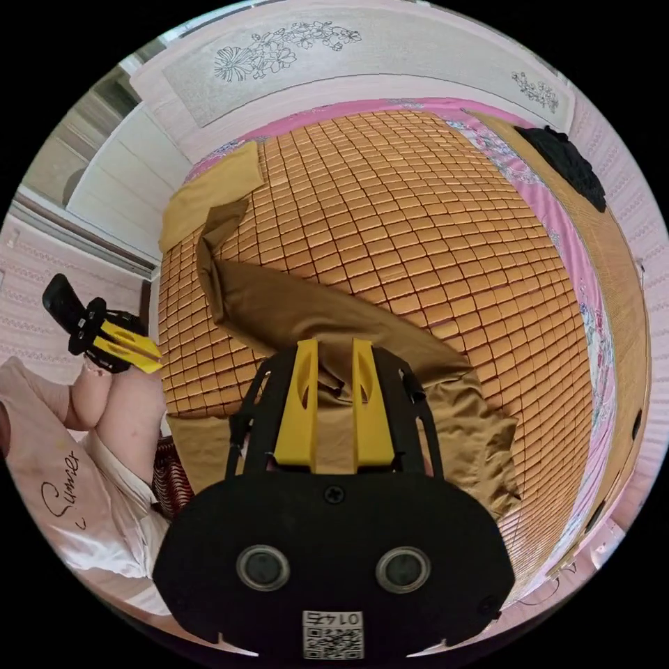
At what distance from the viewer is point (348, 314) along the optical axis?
0.285 metres

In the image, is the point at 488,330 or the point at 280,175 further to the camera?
the point at 280,175

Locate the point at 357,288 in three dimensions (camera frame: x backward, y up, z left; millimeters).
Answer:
(-290, 79, -33)

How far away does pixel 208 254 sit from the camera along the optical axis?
1.117 ft

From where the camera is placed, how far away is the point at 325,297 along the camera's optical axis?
0.962ft

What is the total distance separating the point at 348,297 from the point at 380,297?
4.7 cm

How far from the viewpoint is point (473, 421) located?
0.791 ft

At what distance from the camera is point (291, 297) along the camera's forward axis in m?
0.303

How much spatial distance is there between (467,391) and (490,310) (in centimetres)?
13.8

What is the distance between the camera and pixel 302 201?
33.3 cm

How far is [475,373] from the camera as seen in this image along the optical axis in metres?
0.248

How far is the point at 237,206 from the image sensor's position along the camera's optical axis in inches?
13.87

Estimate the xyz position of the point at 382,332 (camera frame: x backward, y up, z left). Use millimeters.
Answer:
(-275, 11, -67)

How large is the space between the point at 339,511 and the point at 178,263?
1.888ft

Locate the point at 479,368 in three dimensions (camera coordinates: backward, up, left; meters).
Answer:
(-0.249, -0.042, -0.221)

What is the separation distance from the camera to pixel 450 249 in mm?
277

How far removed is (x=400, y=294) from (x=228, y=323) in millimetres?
295

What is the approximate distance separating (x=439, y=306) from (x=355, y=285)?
13.3cm

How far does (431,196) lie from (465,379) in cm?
34.1
